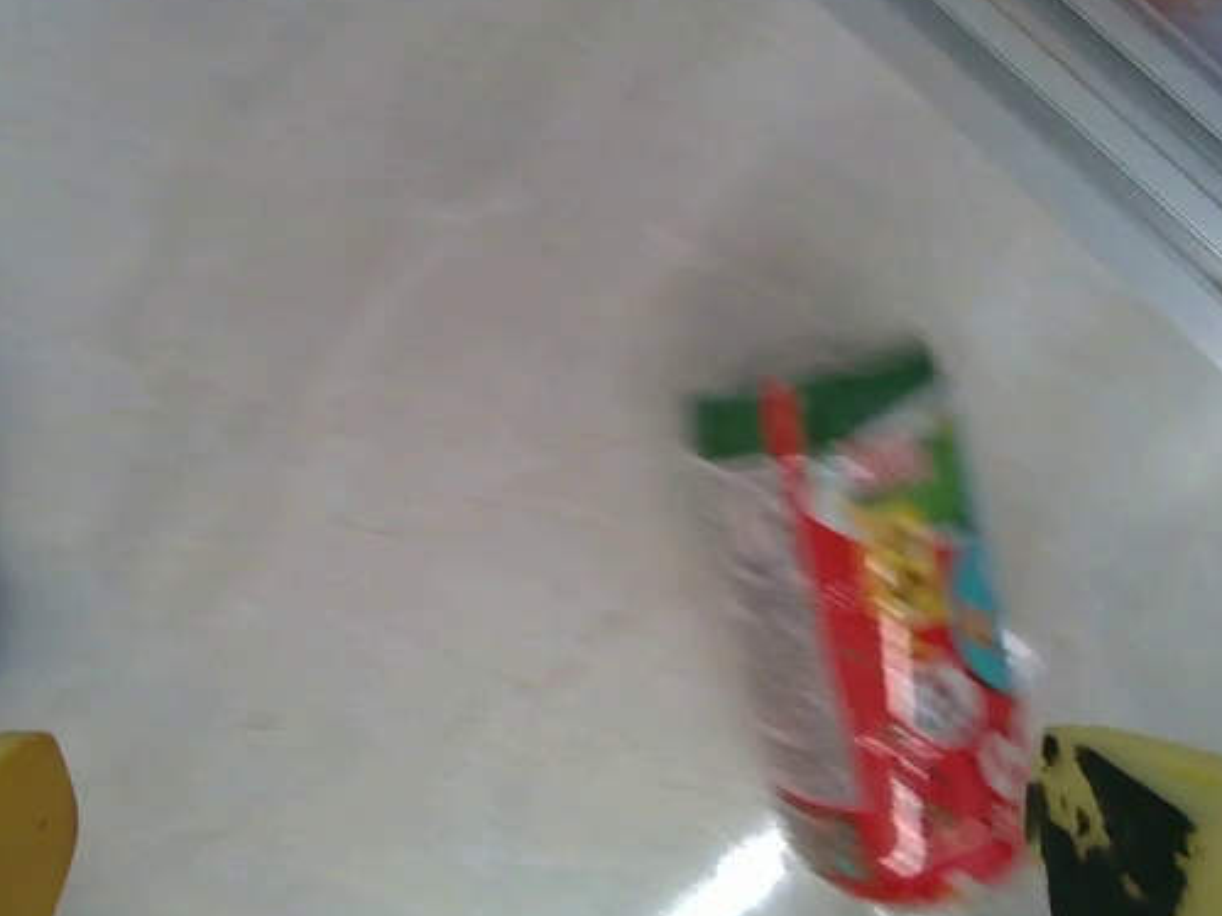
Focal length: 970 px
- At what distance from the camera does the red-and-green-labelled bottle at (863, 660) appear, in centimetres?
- 20.4 centimetres
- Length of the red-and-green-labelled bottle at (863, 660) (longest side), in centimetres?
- 11.7 centimetres
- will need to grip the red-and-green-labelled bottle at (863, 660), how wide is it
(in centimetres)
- 5.6 centimetres
